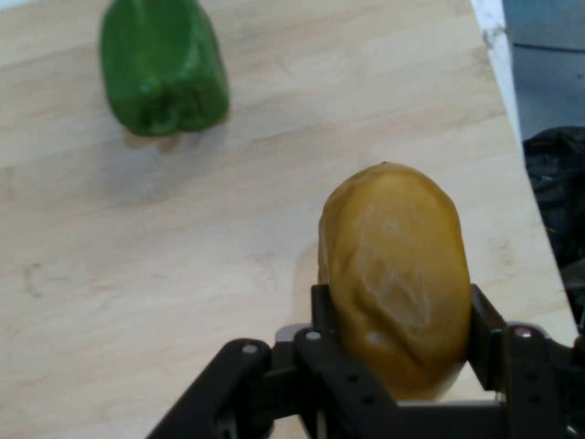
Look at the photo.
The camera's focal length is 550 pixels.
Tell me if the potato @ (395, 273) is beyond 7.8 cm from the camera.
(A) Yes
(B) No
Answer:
A
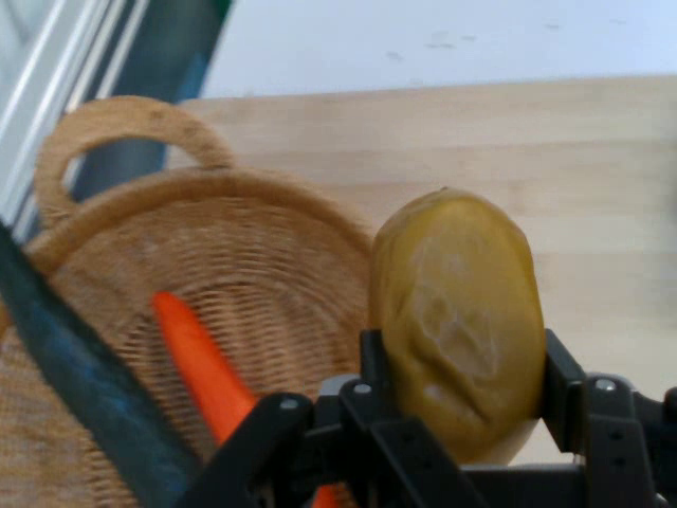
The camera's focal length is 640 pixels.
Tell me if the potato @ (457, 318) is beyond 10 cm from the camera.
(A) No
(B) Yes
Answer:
B
